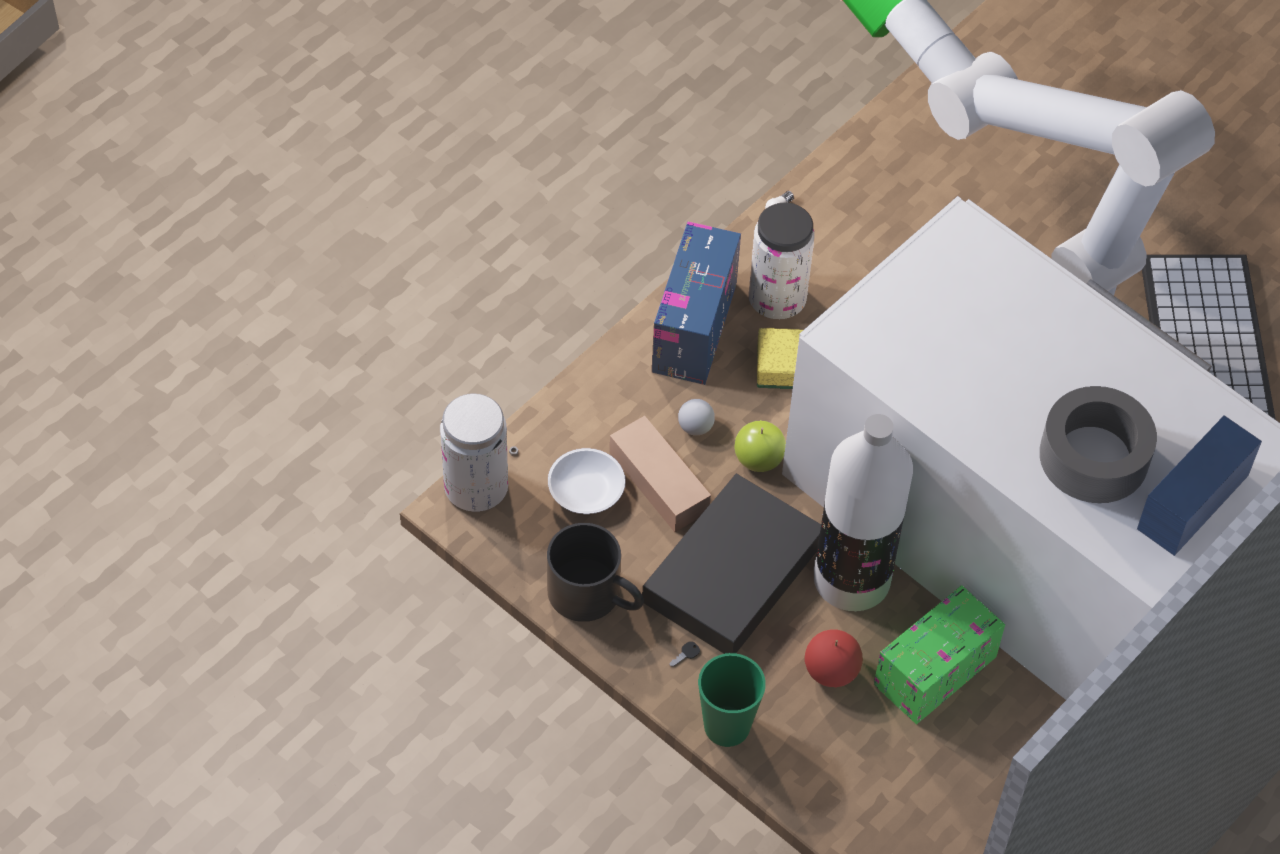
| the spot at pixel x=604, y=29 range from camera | 4.63 m |
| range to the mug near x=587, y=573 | 3.09 m |
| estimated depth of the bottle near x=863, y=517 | 2.91 m |
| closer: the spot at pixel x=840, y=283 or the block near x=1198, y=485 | the block near x=1198, y=485 |
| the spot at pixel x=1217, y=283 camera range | 3.32 m |
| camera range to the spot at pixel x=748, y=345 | 3.27 m |
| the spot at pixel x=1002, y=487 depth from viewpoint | 2.84 m |
